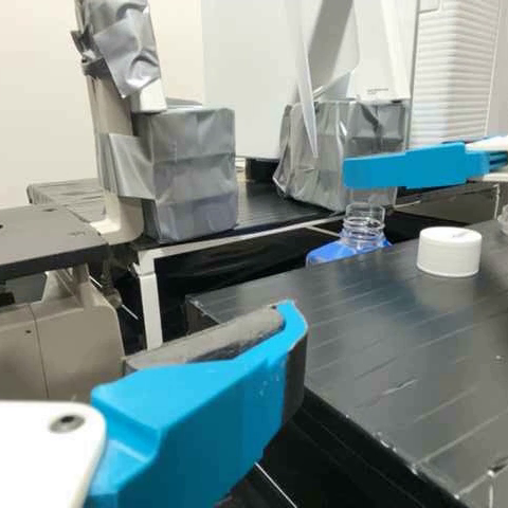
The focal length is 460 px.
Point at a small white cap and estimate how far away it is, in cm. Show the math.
Pixel: (449, 251)
Edges: (447, 277), (451, 228)
Size in pixels = sqrt((451 - 447)^2 + (277 - 228)^2) = 49 px
Real size: about 3.6 cm
Depth = focal length * real size / size in pixels = 460 * 3.6 / 49 = 33.8 cm
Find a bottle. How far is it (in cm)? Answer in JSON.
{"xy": [361, 235], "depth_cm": 40.2}
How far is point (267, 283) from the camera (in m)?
0.314
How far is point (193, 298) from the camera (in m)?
0.294
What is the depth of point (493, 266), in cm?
33.3
